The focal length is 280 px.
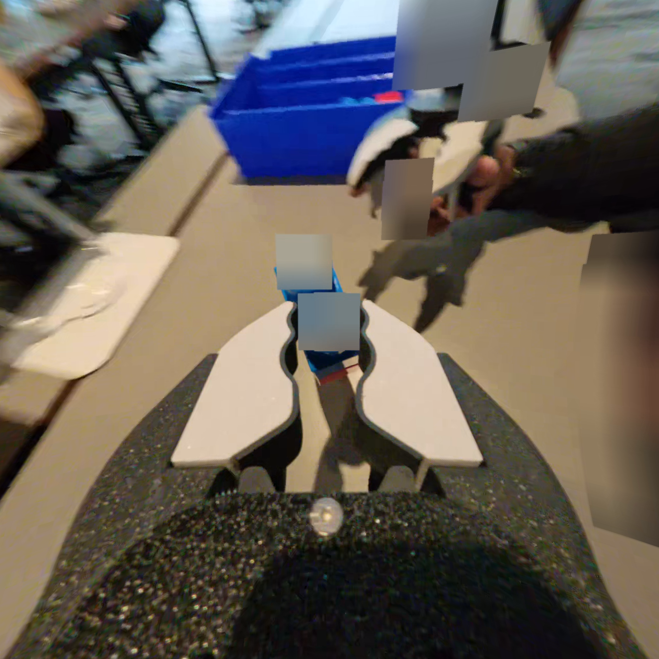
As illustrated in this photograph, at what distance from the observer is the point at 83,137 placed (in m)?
2.425

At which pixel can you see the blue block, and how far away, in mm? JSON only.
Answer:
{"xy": [331, 360], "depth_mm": 142}

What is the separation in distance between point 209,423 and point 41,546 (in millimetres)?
339

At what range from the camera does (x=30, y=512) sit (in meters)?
0.265

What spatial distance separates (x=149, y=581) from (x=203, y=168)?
61.7 centimetres

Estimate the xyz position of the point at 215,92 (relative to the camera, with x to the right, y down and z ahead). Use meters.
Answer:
(-1.041, -2.160, 2.523)

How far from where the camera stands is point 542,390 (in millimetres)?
258

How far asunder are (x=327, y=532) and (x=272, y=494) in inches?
0.48

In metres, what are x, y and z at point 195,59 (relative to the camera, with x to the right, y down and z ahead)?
(-1.400, -2.812, 2.880)

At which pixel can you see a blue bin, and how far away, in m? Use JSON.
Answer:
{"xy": [302, 135], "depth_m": 0.400}

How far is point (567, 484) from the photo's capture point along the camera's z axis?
22.3cm

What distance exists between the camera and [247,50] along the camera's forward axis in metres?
2.899

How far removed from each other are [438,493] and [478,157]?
221 millimetres

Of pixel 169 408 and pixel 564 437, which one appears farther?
pixel 564 437

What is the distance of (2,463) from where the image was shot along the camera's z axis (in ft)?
0.958

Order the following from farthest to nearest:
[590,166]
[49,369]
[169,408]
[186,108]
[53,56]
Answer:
[186,108], [53,56], [49,369], [590,166], [169,408]

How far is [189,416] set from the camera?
7.3cm

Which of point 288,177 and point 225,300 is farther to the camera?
point 288,177

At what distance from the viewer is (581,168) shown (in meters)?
0.299
